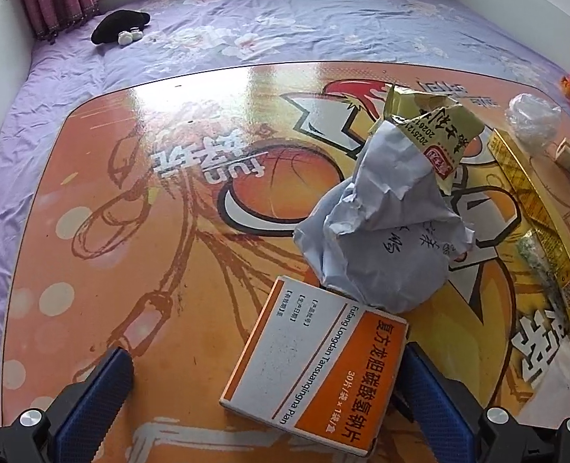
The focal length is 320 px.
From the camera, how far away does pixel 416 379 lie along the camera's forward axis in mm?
92

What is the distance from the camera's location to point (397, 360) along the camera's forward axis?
0.320 feet

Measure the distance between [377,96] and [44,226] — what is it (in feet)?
0.801

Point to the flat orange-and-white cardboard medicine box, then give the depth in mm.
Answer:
[315,364], 96 mm

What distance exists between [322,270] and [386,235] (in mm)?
27

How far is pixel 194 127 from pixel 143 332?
0.438 ft

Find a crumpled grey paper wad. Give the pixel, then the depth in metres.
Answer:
[383, 232], 0.112 metres

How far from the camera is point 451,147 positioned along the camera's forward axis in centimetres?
14.2

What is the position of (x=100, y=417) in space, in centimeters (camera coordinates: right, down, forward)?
(-5.6, 5.6, 7.5)

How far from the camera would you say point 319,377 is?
93mm

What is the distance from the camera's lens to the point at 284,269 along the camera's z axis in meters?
0.135

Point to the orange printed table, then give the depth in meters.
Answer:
(141, 206), 0.154 meters

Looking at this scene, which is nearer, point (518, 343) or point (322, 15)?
point (518, 343)

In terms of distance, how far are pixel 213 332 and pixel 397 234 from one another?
78 mm

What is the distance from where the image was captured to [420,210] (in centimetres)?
10.6

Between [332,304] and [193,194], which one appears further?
[193,194]

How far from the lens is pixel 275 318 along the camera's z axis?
10.6 cm

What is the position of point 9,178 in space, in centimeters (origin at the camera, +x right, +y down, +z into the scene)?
(-58.6, -13.0, 50.3)

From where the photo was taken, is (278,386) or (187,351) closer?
(278,386)

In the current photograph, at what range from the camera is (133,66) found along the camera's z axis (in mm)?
783
